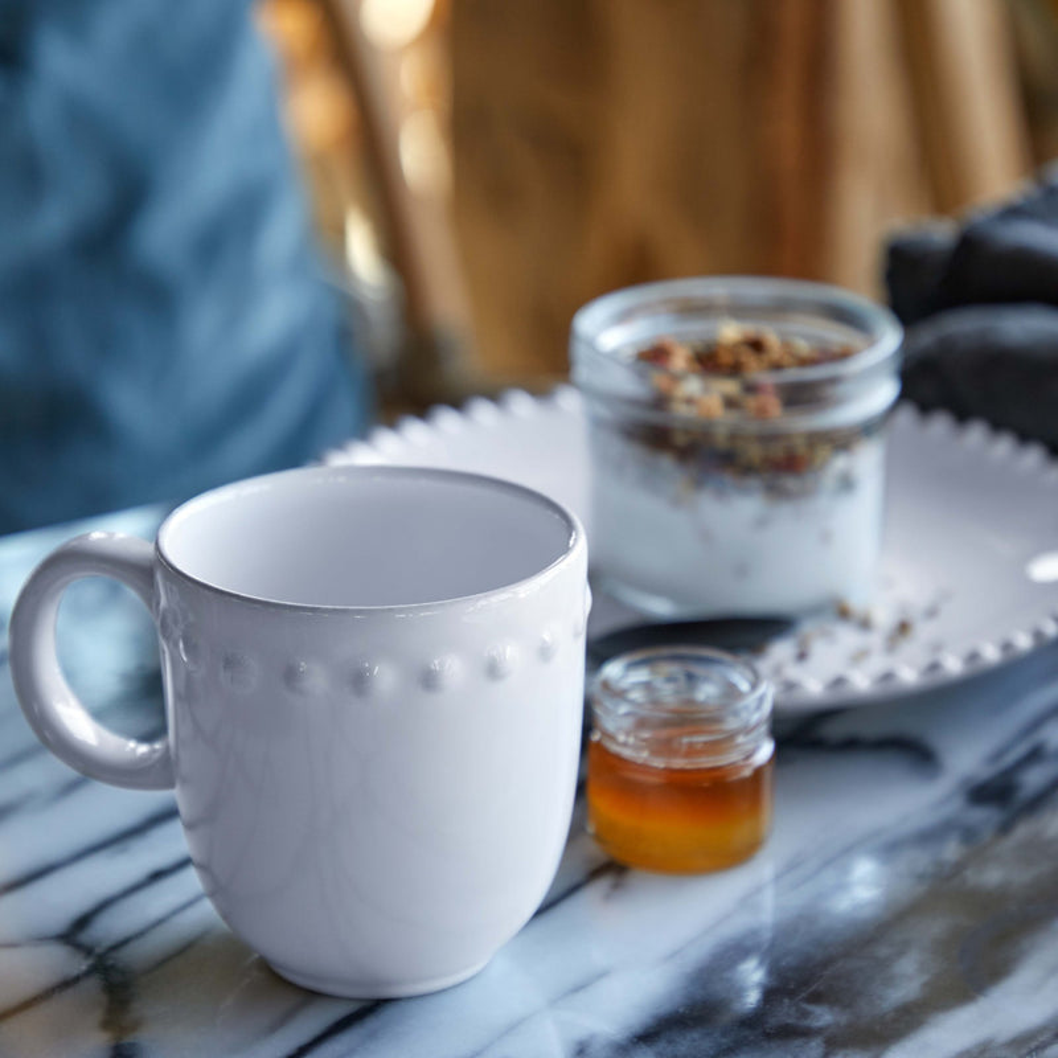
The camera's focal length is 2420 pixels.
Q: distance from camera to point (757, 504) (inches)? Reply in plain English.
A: Point (757, 504) has a depth from the camera of 27.0 inches.
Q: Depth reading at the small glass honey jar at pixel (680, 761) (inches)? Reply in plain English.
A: The small glass honey jar at pixel (680, 761) is at a depth of 21.6 inches.
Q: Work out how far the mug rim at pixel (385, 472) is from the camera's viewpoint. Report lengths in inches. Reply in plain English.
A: The mug rim at pixel (385, 472) sits 20.7 inches from the camera.
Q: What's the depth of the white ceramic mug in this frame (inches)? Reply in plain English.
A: The white ceramic mug is at a depth of 18.1 inches.
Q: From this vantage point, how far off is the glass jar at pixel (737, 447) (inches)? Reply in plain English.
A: Judging by eye, the glass jar at pixel (737, 447) is 26.9 inches from the camera.
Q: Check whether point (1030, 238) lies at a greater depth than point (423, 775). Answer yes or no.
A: Yes
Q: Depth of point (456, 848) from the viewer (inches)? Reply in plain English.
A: The depth at point (456, 848) is 18.8 inches.
